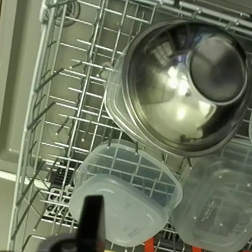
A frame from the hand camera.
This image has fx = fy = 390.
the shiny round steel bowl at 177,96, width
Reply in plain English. Something like 181mm.
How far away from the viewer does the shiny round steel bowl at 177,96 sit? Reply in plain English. It's about 488mm away.
